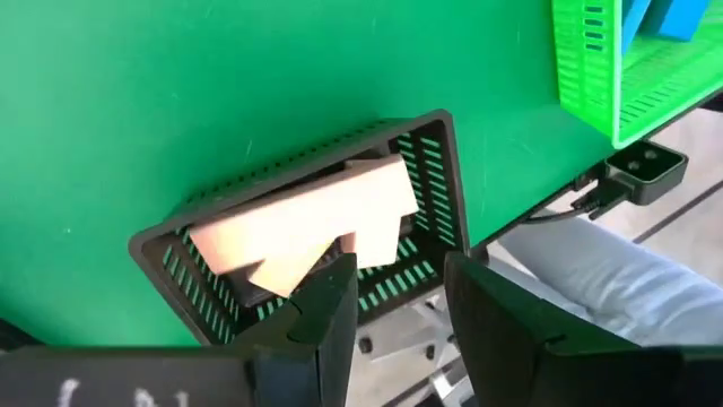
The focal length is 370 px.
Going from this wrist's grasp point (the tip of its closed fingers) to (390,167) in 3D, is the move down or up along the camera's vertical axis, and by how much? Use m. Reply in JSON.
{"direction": "up", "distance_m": 0.040}

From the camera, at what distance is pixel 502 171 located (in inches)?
10.90

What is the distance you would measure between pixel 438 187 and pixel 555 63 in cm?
13.3

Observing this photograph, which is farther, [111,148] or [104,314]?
[104,314]

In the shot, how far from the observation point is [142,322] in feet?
0.718

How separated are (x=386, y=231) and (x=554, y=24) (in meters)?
0.174

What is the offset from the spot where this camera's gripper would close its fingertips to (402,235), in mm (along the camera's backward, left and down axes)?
(-142, -16, 1)

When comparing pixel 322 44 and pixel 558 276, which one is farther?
pixel 558 276

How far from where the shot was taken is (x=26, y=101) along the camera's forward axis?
0.149m

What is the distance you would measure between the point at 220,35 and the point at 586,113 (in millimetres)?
225

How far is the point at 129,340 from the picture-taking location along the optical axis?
222 millimetres

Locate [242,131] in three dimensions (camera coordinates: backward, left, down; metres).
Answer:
(-0.191, 0.064, -0.039)

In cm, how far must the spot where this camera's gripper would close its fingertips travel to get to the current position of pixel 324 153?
8.2

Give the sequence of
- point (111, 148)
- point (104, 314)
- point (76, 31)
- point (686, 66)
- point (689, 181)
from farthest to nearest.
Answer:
point (689, 181)
point (686, 66)
point (104, 314)
point (111, 148)
point (76, 31)

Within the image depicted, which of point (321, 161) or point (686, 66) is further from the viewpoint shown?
point (686, 66)

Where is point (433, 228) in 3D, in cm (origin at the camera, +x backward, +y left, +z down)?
(-23.3, -4.4, 1.4)

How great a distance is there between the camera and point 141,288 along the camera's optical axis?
209 millimetres

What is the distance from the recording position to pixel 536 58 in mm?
242

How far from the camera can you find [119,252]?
19.4 cm

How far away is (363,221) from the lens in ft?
0.673

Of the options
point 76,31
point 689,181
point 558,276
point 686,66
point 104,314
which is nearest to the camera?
point 76,31

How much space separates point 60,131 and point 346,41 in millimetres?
139

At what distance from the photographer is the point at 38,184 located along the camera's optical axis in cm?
16.3

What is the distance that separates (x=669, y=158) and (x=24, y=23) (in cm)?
40.1

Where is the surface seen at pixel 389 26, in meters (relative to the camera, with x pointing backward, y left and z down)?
(-0.196, -0.013, -0.097)

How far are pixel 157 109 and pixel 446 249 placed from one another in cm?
17.5

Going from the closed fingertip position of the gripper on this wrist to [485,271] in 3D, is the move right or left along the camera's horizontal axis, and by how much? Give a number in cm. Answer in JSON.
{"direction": "right", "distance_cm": 1.9}
